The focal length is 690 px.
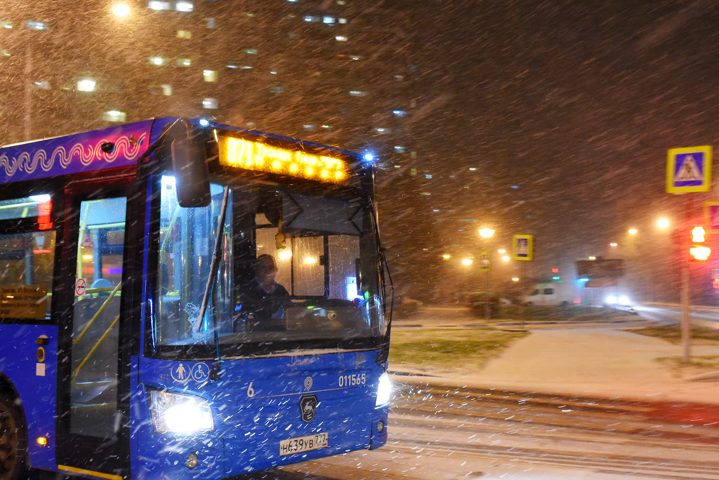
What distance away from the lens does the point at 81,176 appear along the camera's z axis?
570cm

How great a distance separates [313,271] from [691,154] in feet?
32.1

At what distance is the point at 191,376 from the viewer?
4887mm

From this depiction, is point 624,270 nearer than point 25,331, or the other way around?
point 25,331

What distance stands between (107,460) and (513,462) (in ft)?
12.3

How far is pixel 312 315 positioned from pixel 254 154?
1.37 m

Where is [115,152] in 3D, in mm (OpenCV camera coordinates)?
(-1913, -684, 5430)

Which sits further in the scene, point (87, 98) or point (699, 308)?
point (87, 98)

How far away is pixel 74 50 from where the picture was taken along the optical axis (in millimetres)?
61844

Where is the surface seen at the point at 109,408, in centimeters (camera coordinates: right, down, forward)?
(-185, 125, 514)

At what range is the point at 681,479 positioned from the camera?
20.0ft

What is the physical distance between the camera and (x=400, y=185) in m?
38.0

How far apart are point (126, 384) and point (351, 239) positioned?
2270 millimetres

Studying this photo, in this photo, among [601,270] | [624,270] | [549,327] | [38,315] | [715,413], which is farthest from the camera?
[624,270]

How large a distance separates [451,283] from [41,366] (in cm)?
5176

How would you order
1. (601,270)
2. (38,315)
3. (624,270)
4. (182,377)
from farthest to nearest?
(624,270) > (601,270) > (38,315) > (182,377)

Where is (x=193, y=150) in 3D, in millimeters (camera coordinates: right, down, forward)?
(-1144, -613, 4773)

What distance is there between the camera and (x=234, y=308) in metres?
5.13

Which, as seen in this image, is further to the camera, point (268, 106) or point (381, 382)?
point (268, 106)

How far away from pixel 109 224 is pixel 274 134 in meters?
1.54

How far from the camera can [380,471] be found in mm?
6301

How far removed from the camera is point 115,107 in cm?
7712

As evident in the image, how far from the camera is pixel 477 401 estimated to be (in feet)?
36.3
